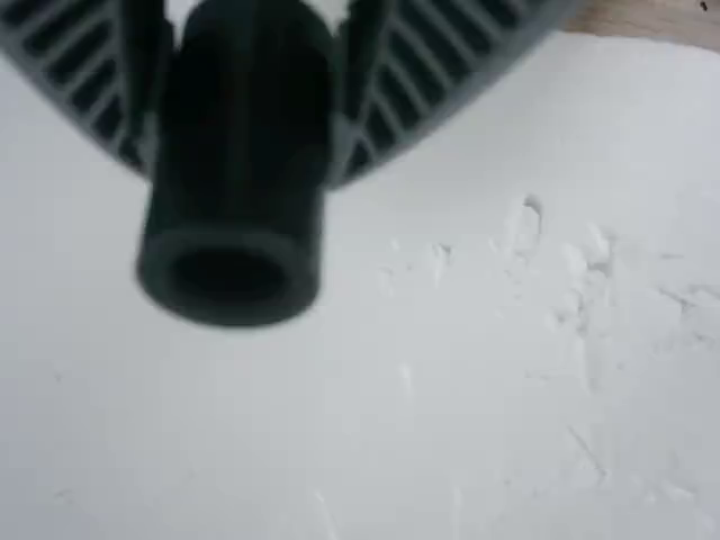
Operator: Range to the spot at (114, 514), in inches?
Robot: approximately 8.9 in
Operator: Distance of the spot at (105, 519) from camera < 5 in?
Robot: nope
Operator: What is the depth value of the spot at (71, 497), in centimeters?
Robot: approximately 22.4 cm
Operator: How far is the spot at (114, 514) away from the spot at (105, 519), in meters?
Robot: approximately 0.004 m
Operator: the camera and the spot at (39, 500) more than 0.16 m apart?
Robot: yep
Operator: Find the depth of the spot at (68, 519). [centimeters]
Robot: approximately 22.4 cm
